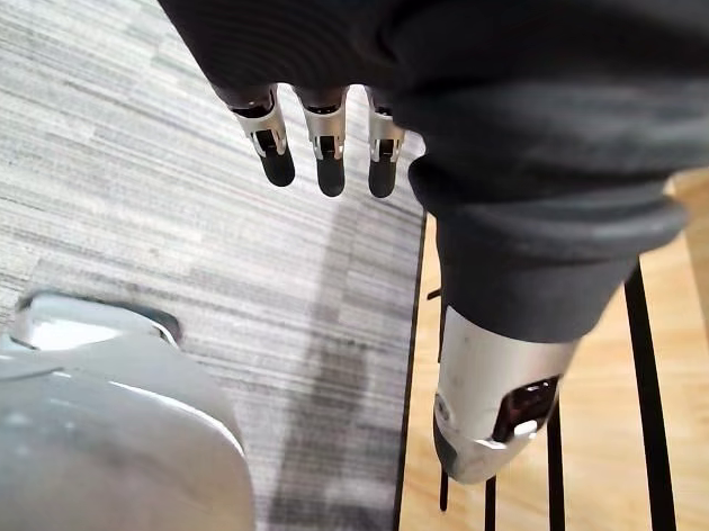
Out of the spot at pixel column 202, row 284 and the spot at pixel column 458, row 398, closest to the camera is the spot at pixel column 458, row 398.
The spot at pixel column 473, row 91 appears at a camera distance of five centimetres.
Looking through the camera, the spot at pixel column 11, row 284 is about forty-nine centimetres away.
The camera sees the spot at pixel column 563, row 330 at a depth of seven centimetres.
Seen from the camera, the spot at pixel column 517, row 345 lies at a depth of seven centimetres.
Looking through the camera, the spot at pixel column 499, row 361 is about seven centimetres away.
